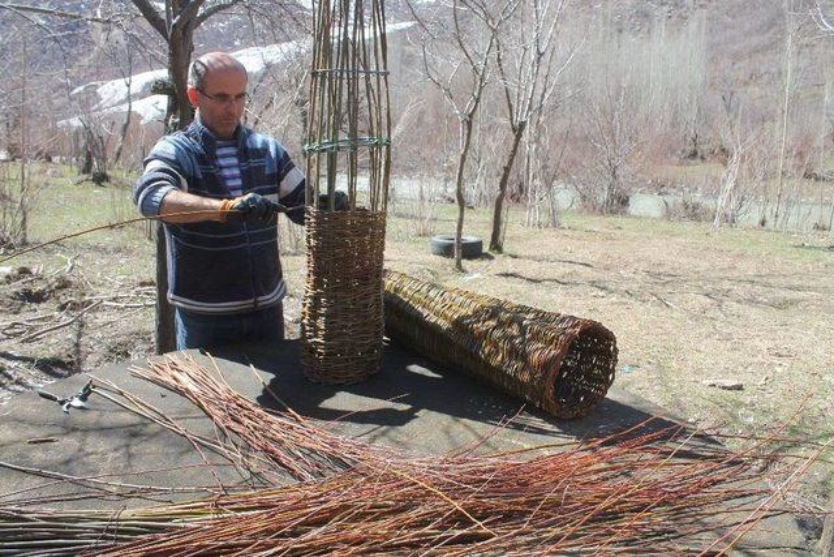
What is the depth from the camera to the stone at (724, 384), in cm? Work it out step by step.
Edges: (703, 383), (744, 386)
Real size across the line of sight ~ 22.0 cm
Size in the image = sqrt((744 - 703)**2 + (386 - 383)**2) = 41 px
Focal length ~ 700 px
Distance from the camera = focal length * real size / size in the image = 700 * 22.0 / 41 = 375.6 cm
